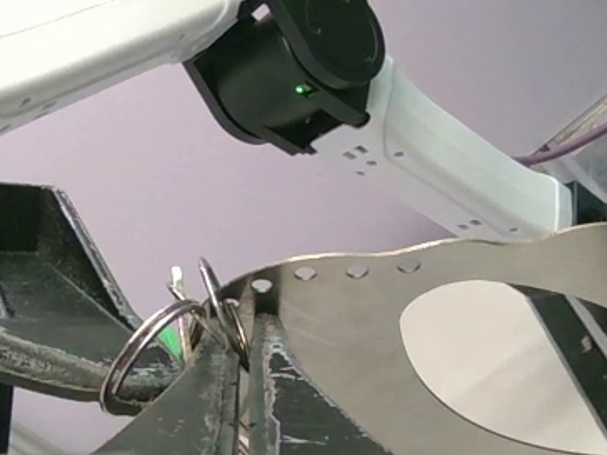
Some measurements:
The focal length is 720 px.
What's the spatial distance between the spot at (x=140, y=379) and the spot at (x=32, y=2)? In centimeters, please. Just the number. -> 23.9
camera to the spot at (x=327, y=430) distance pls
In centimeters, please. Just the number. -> 8.7
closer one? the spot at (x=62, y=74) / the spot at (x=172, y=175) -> spot at (x=62, y=74)
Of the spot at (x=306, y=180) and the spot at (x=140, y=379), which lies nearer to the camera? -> spot at (x=140, y=379)
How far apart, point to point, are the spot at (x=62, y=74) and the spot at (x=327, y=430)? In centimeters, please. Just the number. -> 25.4
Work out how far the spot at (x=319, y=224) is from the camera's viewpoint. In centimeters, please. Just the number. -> 89.6
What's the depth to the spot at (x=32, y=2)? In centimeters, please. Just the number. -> 30.1
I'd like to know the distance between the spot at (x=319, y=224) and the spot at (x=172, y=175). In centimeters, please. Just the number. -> 19.0
